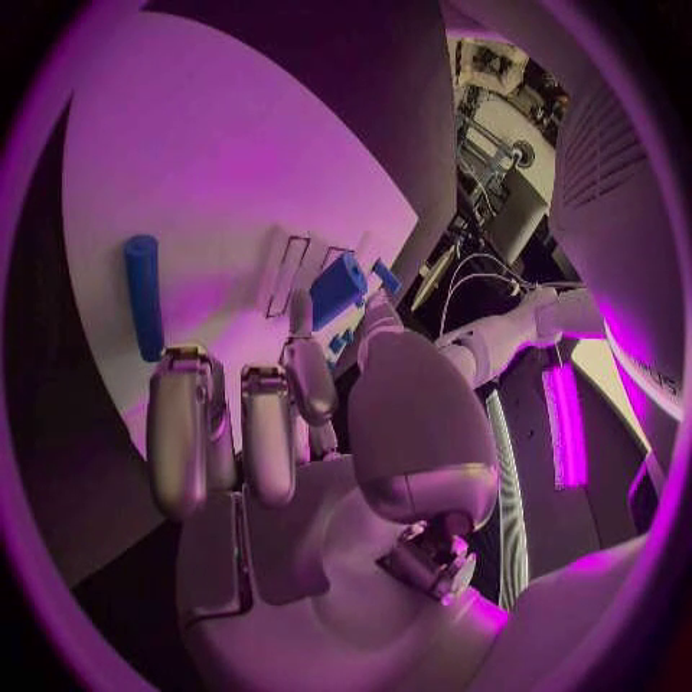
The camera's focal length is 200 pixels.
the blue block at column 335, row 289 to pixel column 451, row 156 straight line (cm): 30.2
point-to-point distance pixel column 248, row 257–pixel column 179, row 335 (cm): 5.8
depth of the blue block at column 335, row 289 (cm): 14.3
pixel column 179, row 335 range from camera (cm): 9.3
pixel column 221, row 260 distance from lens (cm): 9.2
